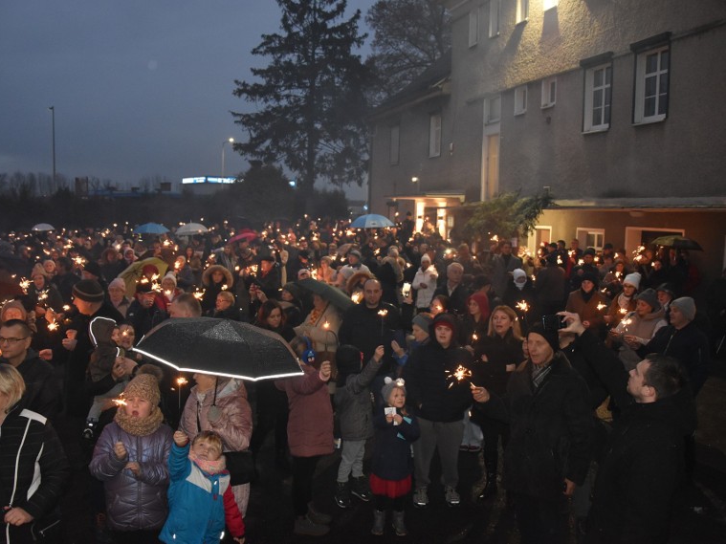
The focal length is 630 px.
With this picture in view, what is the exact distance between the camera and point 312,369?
5.67 meters

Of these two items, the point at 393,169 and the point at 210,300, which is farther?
the point at 393,169

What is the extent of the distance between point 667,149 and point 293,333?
444 inches

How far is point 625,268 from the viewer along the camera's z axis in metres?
13.3

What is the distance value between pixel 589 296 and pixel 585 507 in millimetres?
4159

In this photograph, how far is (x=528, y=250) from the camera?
66.2 ft

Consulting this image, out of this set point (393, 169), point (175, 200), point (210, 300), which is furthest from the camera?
point (175, 200)

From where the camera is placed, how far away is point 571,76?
60.4ft

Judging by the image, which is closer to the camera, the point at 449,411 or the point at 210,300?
the point at 449,411

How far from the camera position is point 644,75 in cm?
1565

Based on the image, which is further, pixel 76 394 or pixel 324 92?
pixel 324 92

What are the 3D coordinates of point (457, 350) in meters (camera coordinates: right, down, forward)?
(0.92, 0.77, 6.20)

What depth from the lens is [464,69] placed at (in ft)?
81.5

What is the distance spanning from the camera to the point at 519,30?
68.6 feet

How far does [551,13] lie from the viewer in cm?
1915

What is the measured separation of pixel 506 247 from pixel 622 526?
985 centimetres

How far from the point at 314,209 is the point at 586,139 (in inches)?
1083

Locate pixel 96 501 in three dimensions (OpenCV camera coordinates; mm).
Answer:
(-2148, 1847, 5070)

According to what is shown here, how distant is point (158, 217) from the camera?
40.5 meters

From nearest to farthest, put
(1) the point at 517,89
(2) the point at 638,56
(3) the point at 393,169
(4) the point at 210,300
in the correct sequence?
1. (4) the point at 210,300
2. (2) the point at 638,56
3. (1) the point at 517,89
4. (3) the point at 393,169

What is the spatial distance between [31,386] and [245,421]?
1845mm

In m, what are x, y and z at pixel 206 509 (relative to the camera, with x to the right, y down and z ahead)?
(-1.03, 1.56, 4.16)

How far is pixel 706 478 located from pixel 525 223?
12160mm
